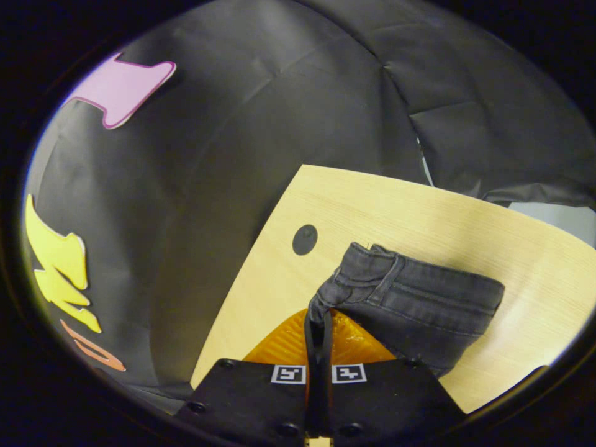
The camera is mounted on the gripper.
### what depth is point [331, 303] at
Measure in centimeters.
15.4

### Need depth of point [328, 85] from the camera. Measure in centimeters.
33.1

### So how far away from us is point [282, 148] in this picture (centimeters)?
37.1

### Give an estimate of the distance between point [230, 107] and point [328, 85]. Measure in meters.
0.214

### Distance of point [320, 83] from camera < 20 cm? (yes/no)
No

